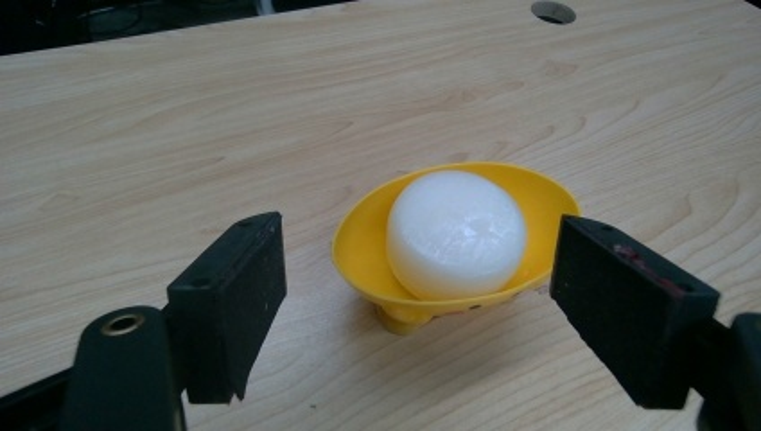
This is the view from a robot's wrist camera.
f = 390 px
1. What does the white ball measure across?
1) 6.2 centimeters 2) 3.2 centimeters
1
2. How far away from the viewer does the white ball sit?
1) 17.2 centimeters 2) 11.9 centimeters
1
